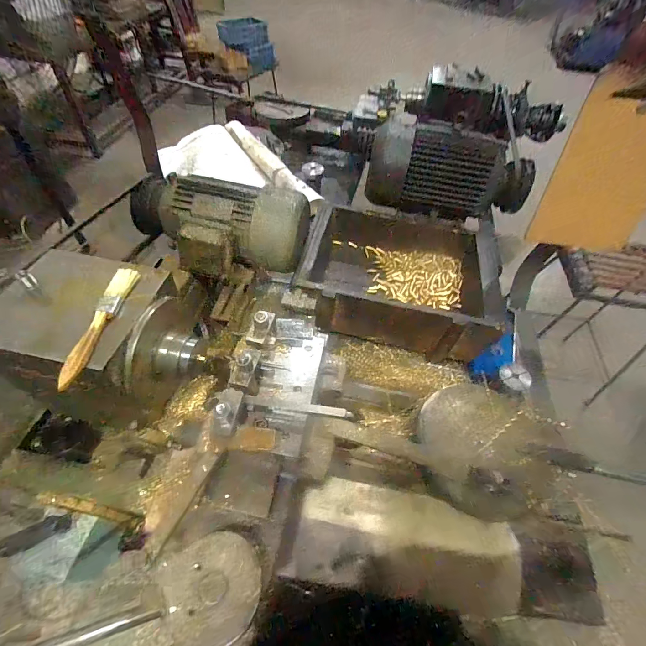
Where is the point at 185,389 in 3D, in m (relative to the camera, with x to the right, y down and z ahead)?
(-0.221, 0.107, 0.542)

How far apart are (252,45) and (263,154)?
1383mm

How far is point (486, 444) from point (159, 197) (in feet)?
2.394

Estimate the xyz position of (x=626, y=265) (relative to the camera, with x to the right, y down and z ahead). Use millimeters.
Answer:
(1030, -196, 1146)

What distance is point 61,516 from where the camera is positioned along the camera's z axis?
1.793ft

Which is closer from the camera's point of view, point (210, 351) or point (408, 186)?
point (210, 351)

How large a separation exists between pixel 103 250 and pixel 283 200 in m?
1.496

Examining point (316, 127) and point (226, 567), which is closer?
point (226, 567)

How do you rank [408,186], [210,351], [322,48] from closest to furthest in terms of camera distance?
[210,351]
[408,186]
[322,48]

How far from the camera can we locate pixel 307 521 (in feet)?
1.665

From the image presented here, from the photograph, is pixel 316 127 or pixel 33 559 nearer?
pixel 33 559

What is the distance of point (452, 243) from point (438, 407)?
47.5 cm

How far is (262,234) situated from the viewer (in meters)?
0.650

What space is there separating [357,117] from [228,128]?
1.525 ft

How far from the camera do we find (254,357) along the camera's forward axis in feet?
1.456

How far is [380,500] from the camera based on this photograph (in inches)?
20.77

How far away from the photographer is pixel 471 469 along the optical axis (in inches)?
18.11

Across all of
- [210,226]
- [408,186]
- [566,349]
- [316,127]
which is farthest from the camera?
[566,349]

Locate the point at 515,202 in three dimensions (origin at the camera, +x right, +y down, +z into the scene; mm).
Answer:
(474, -297, 829)

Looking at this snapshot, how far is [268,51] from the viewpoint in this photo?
1905 millimetres

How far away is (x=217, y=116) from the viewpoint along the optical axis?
2.039 meters

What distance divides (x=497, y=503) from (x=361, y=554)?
0.684 feet

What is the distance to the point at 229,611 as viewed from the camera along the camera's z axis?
339mm
